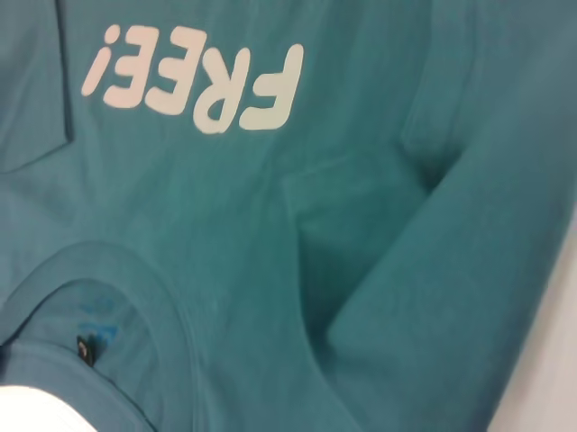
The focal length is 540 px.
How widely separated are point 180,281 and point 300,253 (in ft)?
0.257

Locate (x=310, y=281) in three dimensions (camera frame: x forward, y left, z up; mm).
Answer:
(265, -8, -31)

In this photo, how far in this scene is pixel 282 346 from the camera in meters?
0.267

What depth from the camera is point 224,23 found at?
32.3 centimetres

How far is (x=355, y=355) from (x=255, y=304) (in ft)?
0.202

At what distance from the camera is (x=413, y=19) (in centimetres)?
25.9

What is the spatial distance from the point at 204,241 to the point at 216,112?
0.075 m

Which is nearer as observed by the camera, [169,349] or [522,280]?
[522,280]

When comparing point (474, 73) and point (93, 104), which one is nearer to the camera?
point (474, 73)

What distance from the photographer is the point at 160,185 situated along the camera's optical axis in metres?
0.328

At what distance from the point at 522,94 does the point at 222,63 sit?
0.171m

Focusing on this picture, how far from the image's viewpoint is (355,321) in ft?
0.801

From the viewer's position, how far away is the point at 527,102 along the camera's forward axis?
21.6 centimetres

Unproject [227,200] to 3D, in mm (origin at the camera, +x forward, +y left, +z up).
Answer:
(300, 36, 10)

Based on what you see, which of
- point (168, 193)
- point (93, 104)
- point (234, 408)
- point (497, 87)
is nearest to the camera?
point (497, 87)

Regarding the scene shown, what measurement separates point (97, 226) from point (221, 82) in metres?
0.122

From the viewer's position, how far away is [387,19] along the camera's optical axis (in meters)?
0.266

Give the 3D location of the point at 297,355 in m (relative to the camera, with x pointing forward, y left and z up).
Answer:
(0.262, -0.002, -0.066)

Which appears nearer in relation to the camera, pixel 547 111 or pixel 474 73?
pixel 547 111

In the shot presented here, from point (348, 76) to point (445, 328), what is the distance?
0.427ft

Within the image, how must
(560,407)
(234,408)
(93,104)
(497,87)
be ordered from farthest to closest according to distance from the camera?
(93,104)
(234,408)
(497,87)
(560,407)

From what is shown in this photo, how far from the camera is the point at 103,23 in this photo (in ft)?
1.250

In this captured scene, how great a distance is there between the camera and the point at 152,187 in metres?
0.331
